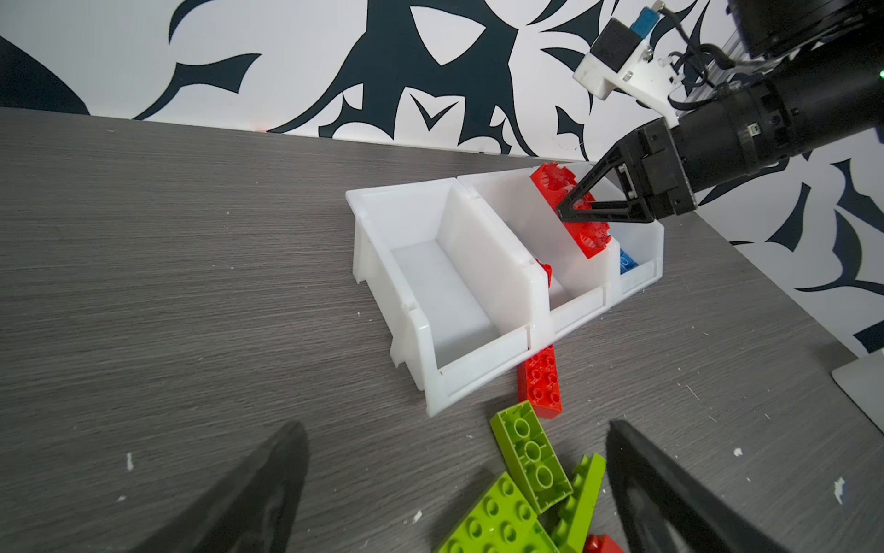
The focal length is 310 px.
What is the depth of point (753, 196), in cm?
61.3
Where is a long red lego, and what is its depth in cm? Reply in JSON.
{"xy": [538, 377], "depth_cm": 27.5}
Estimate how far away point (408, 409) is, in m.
0.25
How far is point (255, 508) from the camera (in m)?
0.08
